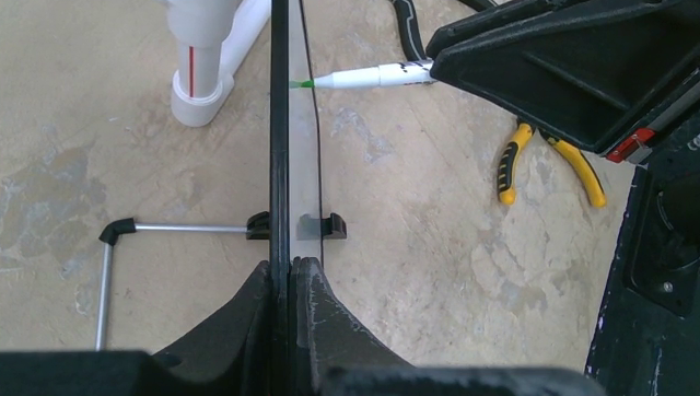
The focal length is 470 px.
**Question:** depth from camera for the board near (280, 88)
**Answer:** The camera is 5.7 in from the board near (280, 88).

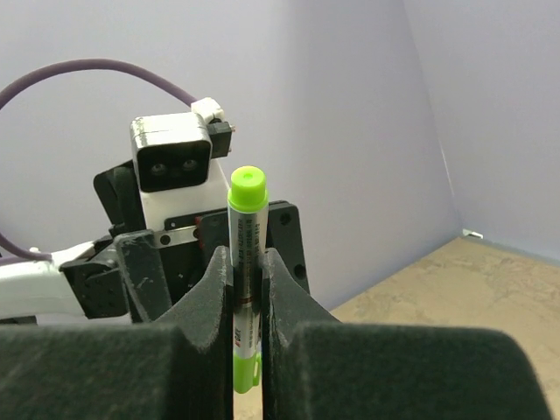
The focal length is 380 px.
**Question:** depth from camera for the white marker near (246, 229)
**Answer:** The camera is 4.2 in from the white marker near (246, 229).

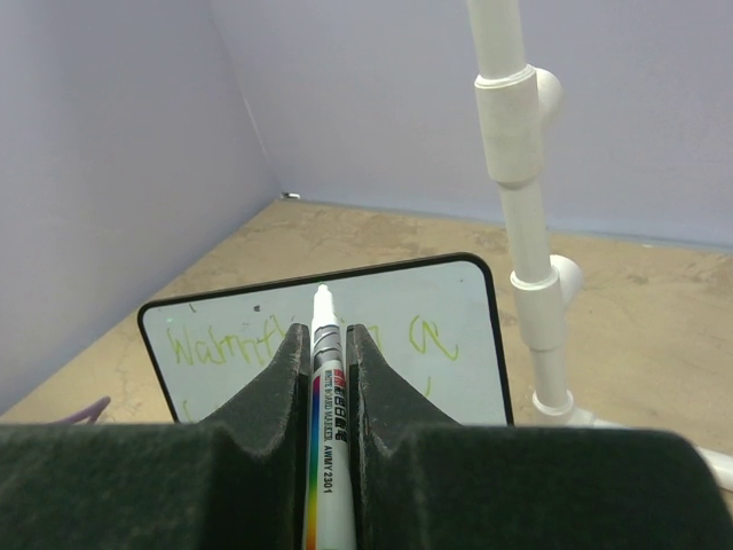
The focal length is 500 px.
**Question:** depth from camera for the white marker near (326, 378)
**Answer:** The camera is 4.6 in from the white marker near (326, 378).

